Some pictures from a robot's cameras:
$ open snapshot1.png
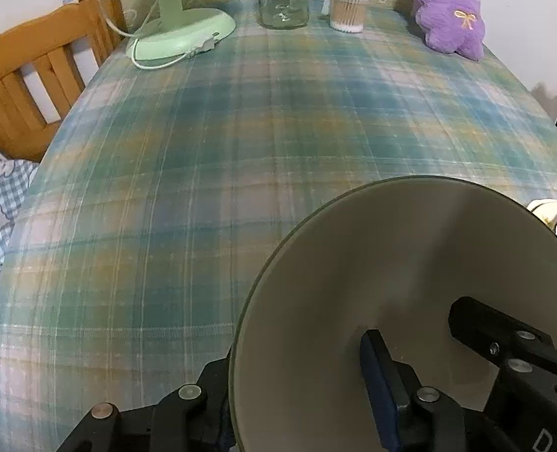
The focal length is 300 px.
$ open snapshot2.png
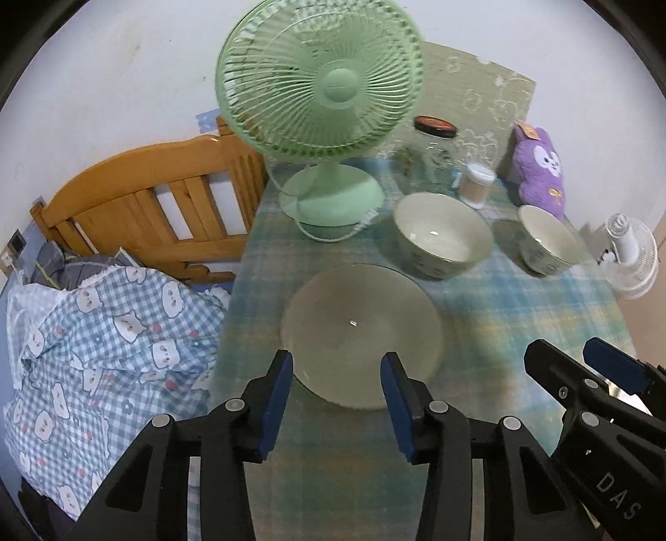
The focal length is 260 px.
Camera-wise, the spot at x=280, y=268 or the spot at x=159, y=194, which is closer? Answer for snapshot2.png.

The closer one is the spot at x=280, y=268.

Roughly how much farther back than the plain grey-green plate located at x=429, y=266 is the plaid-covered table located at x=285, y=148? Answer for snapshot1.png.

The plaid-covered table located at x=285, y=148 is farther by 13.6 centimeters.

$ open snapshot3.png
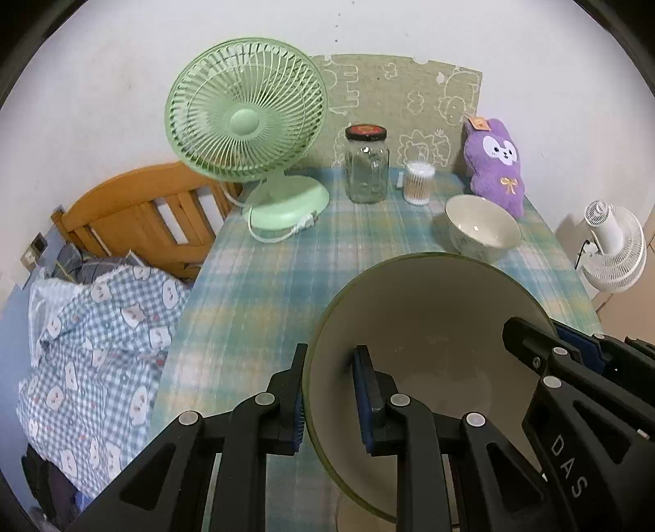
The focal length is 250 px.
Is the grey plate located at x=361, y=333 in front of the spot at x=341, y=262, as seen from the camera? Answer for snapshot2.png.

Yep

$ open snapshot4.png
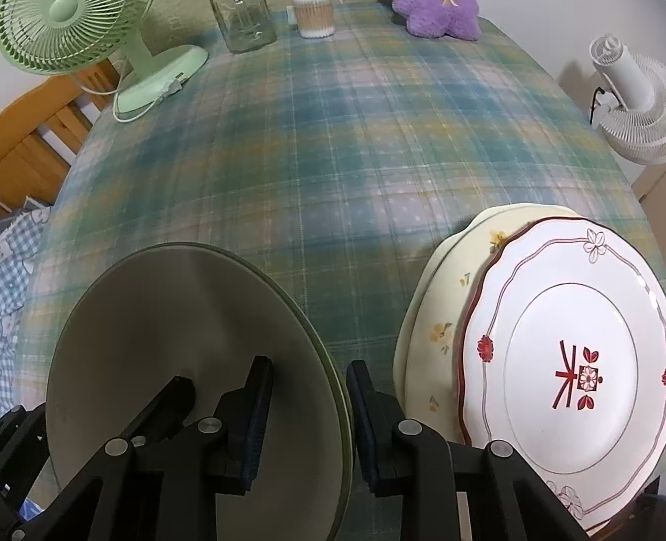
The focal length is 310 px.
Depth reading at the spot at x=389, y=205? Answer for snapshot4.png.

It's about 21.5 centimeters away.

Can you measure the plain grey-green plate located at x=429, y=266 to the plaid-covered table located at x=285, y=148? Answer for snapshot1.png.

Looks like 16.6 centimeters.

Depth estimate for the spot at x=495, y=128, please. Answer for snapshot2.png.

Estimated at 37.8 centimeters.

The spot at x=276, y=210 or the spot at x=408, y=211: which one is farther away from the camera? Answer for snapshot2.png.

The more distant is the spot at x=276, y=210.

